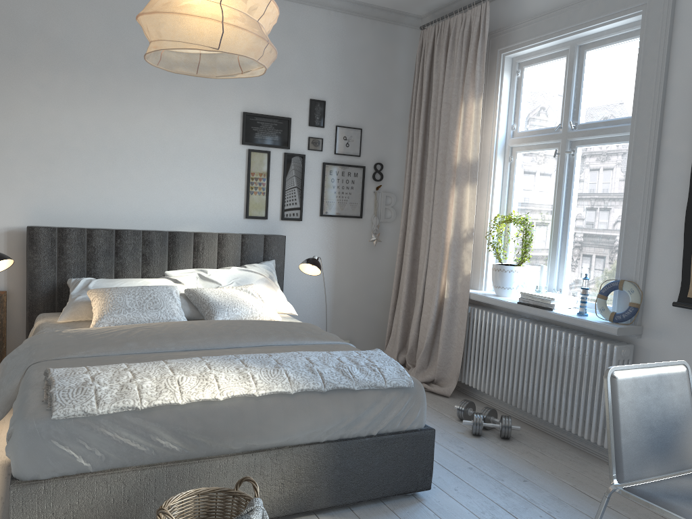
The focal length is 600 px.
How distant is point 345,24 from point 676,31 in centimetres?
243

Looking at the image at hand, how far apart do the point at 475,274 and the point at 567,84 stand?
1.38 meters

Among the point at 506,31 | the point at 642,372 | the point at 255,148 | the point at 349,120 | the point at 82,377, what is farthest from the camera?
the point at 349,120

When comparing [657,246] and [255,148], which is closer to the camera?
[657,246]

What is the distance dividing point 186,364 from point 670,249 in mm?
2340

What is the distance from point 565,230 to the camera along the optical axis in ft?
12.0

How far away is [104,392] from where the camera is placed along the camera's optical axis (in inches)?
82.3

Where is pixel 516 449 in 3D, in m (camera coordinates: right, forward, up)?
(0.94, 3.29, -0.99)

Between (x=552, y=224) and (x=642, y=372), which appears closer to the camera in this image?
(x=642, y=372)

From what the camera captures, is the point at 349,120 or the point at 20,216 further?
the point at 349,120

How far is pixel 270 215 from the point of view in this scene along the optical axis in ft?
14.7

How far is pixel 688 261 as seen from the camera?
2820 millimetres

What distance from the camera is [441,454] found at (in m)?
3.17

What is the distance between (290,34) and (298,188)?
1.12 metres

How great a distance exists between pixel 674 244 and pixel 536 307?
0.83 metres

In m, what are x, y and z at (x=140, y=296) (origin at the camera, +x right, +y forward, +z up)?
(-1.17, 3.40, -0.15)

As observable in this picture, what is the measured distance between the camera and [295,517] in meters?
2.44

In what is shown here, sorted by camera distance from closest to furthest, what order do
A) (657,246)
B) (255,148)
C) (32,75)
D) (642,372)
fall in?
1. (642,372)
2. (657,246)
3. (32,75)
4. (255,148)

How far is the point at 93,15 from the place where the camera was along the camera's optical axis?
12.5 feet

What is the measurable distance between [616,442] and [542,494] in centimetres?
98

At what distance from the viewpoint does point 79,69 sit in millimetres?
3825

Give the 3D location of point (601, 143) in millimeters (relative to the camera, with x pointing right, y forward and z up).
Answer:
(1461, 3433, 727)

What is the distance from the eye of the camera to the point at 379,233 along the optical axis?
4854 mm
